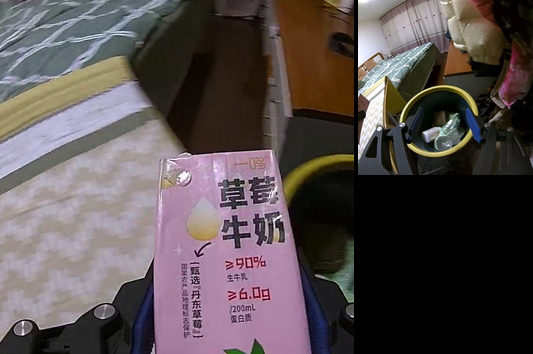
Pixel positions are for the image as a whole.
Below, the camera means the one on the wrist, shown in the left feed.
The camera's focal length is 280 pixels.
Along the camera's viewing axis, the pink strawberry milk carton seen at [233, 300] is 7.9 cm out.
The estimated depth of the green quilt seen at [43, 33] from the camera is 107.2 cm.
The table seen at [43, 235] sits 21.5 cm from the camera.
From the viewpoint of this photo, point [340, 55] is 74.2 cm away.
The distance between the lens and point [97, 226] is 21.7 cm.
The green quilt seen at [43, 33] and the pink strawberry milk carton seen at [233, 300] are 137.0 cm apart.
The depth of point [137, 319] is 7.7 cm.
